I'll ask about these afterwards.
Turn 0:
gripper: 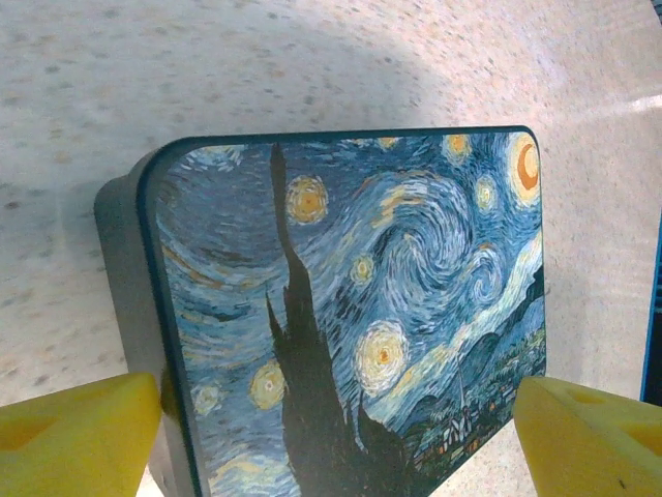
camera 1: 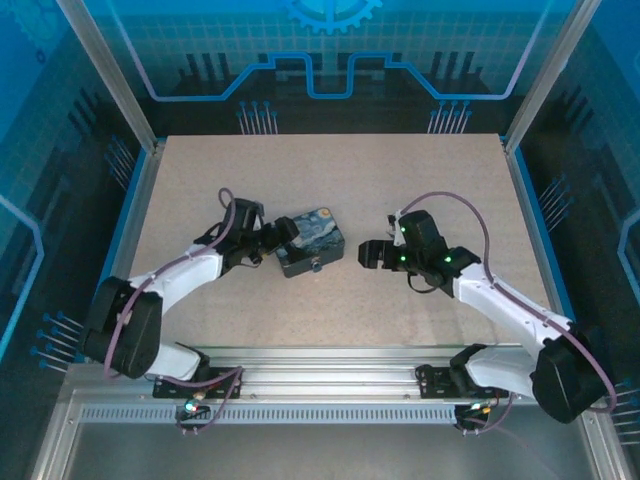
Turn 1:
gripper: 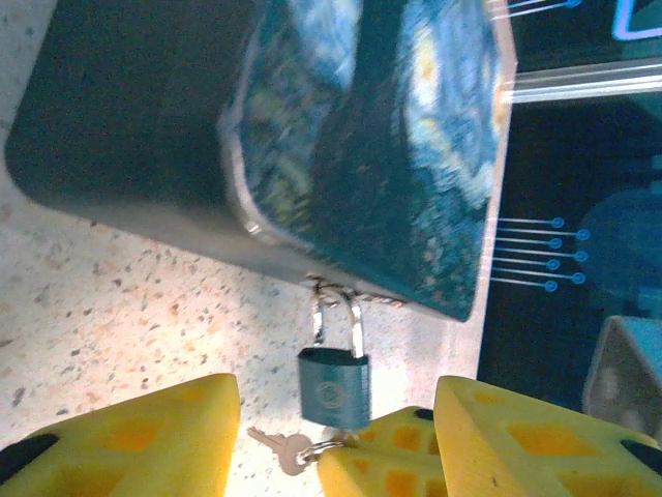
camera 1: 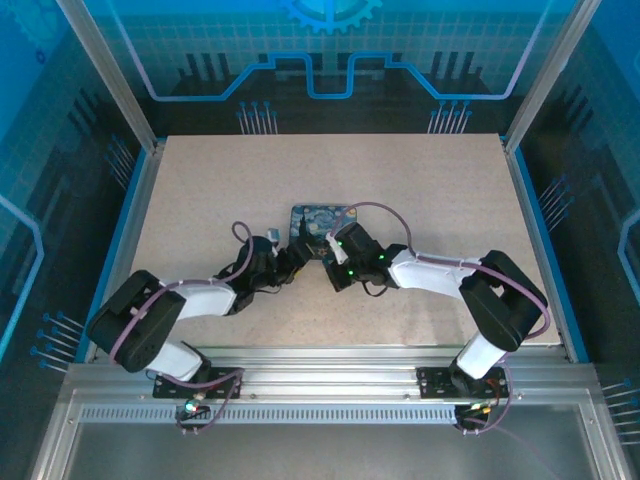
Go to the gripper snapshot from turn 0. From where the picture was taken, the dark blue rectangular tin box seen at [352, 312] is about 4.5 in away.
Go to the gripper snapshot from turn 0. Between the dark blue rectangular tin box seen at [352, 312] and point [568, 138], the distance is 14.4 in.
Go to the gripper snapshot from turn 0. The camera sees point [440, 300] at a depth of 5.5 in.
